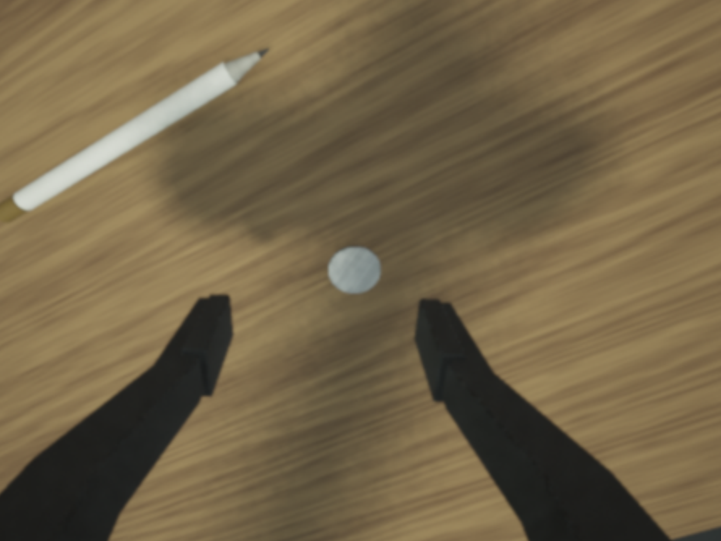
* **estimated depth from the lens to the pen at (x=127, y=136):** 4.8 inches
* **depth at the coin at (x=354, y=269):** 6.4 inches
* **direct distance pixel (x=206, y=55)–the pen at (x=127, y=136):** 1.6 inches
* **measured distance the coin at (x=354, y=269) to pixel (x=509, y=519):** 7.2 inches
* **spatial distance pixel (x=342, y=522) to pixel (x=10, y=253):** 8.7 inches
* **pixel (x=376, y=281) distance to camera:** 6.5 inches
